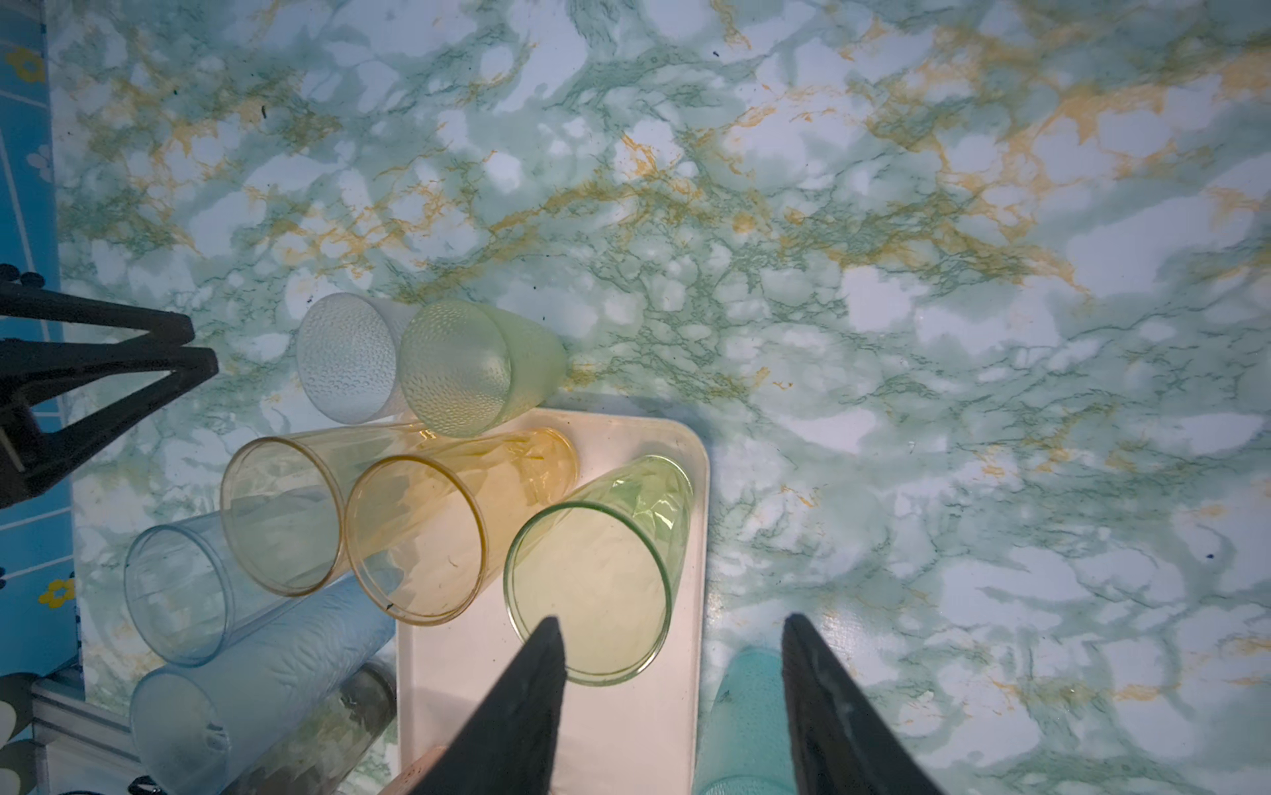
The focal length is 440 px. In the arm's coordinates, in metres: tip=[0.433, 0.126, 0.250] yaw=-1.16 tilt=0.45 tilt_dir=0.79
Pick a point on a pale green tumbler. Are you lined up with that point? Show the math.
Pale green tumbler: at (478, 360)
Where the gripper would land: (718, 445)
Gap right in the image ≈ -0.133 m
Gap up in the image ≈ 0.057 m
Image right, in the arm's axes = (cos(yaw), sin(yaw)) = (cos(-1.16), sin(-1.16)) = (0.399, -0.917)
Image up, in the arm's axes = (-sin(yaw), cos(yaw)) = (0.917, 0.399)
Move = gap right × image right + gap up × image up = -0.133 × (0.399, -0.917) + 0.057 × (0.917, 0.399) = (-0.001, 0.145) m
Target = tip + move = (0.433, 0.126) + (-0.001, 0.145) = (0.432, 0.271) m
Length of the move = √((-0.001)² + 0.145²) = 0.145 m
Lined up (within 0.02 m)? 0.145 ≥ 0.02, so no
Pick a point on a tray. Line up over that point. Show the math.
Tray: at (629, 727)
Where the gripper would land: (718, 445)
Gap right in the image ≈ -0.069 m
Gap up in the image ≈ -0.219 m
Image right, in the arm's axes = (cos(yaw), sin(yaw)) = (cos(-1.16), sin(-1.16)) = (0.399, -0.917)
Image up, in the arm's axes = (-sin(yaw), cos(yaw)) = (0.917, 0.399)
Move = gap right × image right + gap up × image up = -0.069 × (0.399, -0.917) + (-0.219) × (0.917, 0.399) = (-0.228, -0.024) m
Target = tip + move = (0.433, 0.126) + (-0.228, -0.024) = (0.205, 0.102) m
Length of the move = √((-0.228)² + (-0.024)²) = 0.229 m
Lined up to begin with (within 0.02 m)? 0.229 ≥ 0.02, so no
